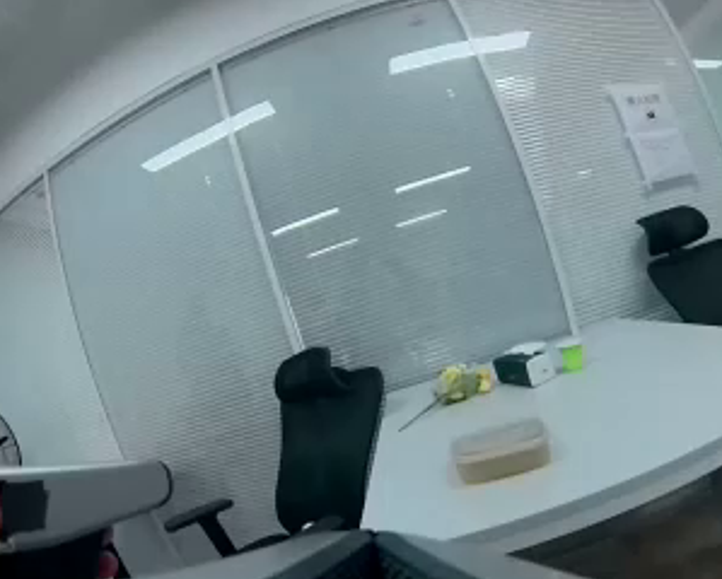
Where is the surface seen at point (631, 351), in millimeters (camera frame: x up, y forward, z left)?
(-142, 840, -734)

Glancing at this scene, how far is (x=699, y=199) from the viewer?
50.72 inches

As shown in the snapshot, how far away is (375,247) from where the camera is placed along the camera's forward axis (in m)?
1.436

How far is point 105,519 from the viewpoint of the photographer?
10.2cm

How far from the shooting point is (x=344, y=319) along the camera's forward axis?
143.5 cm

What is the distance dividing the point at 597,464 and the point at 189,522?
115.2 cm

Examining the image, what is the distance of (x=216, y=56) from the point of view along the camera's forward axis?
61.67 inches

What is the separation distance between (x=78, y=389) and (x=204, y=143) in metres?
1.369

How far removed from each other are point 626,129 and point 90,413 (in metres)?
2.857

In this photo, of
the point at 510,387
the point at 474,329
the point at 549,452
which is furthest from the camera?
the point at 474,329

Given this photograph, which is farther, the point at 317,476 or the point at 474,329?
the point at 474,329

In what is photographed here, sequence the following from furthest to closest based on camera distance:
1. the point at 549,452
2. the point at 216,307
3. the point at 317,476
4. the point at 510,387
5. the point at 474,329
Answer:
the point at 216,307 > the point at 474,329 > the point at 317,476 > the point at 510,387 > the point at 549,452

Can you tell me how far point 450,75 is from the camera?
4.744ft

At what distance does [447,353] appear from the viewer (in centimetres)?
137.2

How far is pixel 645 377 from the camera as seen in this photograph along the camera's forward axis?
2.089 feet

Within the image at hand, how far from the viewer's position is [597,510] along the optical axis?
36.3cm

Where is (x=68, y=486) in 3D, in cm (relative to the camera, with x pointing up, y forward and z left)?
(-6.4, 9.6, 10.4)

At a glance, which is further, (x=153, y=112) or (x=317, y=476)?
(x=153, y=112)

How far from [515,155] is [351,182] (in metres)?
0.662

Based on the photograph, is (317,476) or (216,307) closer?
(317,476)

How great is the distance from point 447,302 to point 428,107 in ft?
2.631

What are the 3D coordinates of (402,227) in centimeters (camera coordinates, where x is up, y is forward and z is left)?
(24.1, 142.7, -15.8)

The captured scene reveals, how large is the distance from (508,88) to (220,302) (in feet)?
4.909
